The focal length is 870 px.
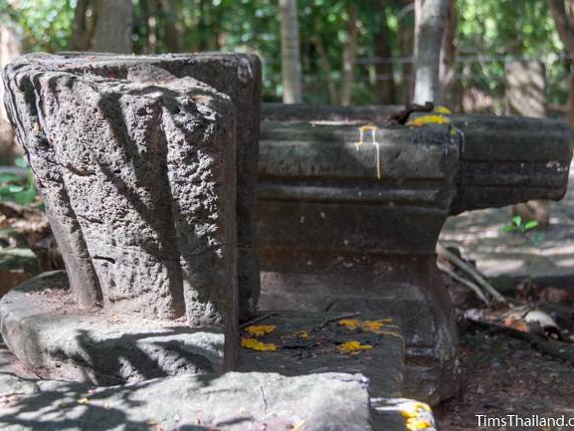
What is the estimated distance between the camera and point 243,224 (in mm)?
2728

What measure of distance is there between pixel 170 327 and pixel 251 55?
0.83 m

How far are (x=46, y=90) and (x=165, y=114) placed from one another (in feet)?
1.19

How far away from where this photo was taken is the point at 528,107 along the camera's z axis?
23.2 feet

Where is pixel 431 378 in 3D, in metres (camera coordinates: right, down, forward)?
(0.58, 0.65, 3.49)

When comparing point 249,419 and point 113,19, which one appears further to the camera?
point 113,19

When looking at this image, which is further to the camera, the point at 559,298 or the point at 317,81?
the point at 317,81

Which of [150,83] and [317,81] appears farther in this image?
[317,81]

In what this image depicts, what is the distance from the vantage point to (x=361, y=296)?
3.58 metres

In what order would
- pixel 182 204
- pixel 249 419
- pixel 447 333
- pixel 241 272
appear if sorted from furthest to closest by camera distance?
1. pixel 447 333
2. pixel 241 272
3. pixel 182 204
4. pixel 249 419

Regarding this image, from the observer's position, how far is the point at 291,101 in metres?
6.74

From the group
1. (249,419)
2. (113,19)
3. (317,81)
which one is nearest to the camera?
(249,419)

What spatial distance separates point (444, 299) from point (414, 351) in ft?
1.19

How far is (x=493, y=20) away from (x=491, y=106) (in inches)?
97.4

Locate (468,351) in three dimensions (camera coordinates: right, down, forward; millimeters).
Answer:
(895, 674, 4323)

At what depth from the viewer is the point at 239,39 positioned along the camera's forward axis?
11550 millimetres

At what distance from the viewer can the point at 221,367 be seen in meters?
2.25

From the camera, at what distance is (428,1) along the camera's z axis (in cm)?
504

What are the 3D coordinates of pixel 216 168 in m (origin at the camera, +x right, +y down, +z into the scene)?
(-0.18, -0.12, 2.24)

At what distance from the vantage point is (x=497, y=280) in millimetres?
5432

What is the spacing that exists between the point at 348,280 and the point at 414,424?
5.30 ft

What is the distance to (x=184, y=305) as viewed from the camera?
2.43 meters

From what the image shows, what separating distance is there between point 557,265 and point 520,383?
6.98ft
